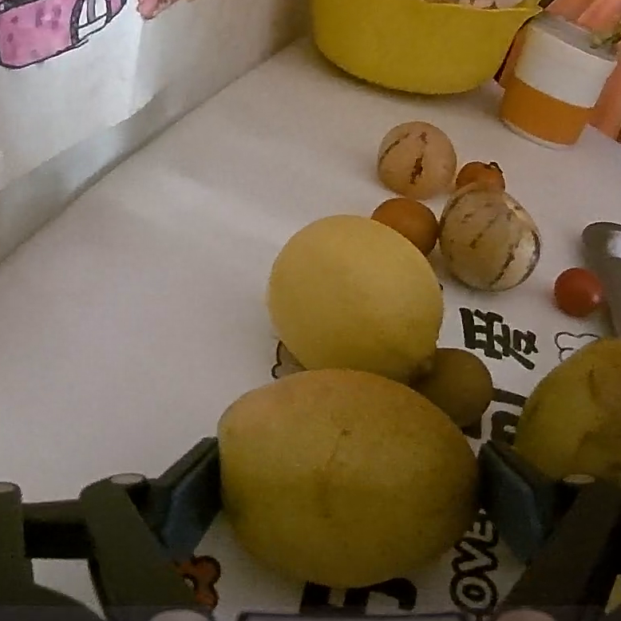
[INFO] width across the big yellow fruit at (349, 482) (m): 0.057
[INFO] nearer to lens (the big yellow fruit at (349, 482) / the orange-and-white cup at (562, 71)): big yellow fruit
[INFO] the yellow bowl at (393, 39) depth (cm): 40.8
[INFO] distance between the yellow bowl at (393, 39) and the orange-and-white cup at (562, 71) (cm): 14.1
